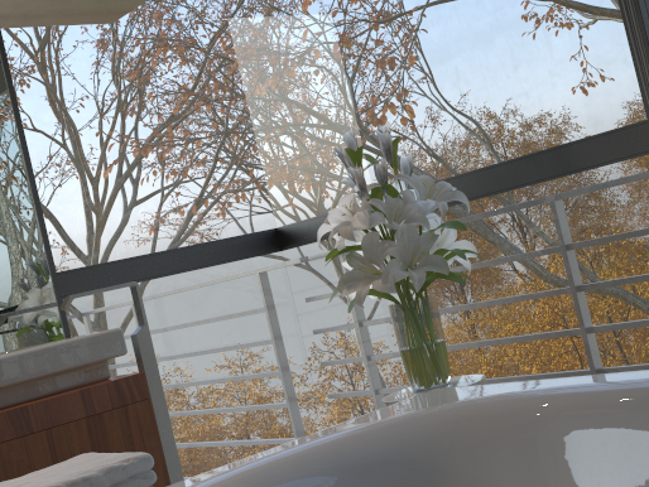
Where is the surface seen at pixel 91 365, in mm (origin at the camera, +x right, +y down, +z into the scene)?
(-711, 371, 3439)

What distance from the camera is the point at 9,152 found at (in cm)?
377

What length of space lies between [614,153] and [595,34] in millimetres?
2056

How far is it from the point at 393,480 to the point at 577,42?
305 cm

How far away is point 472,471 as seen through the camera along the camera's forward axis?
256 centimetres

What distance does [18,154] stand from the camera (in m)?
3.79

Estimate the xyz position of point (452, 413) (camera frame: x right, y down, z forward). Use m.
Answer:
(0.30, 0.40, 2.64)

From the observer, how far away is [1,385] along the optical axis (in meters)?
3.21

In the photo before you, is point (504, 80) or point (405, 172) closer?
point (405, 172)

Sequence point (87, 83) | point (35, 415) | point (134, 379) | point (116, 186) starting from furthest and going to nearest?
point (116, 186) > point (87, 83) > point (134, 379) > point (35, 415)

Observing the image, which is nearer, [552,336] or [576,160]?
[576,160]

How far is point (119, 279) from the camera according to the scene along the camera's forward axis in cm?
397

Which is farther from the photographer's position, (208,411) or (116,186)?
(116,186)

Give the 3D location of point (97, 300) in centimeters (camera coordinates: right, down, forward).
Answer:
(-514, 130, 2555)

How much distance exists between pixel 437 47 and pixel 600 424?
3.69 meters

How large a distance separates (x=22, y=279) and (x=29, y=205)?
26cm

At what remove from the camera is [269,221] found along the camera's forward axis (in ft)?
23.5

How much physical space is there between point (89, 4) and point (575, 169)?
7533 mm

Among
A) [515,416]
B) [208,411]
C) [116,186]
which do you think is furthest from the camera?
[116,186]

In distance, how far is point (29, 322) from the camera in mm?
3718

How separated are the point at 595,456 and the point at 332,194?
175 inches

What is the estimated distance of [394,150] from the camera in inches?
126

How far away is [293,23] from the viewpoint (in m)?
33.8
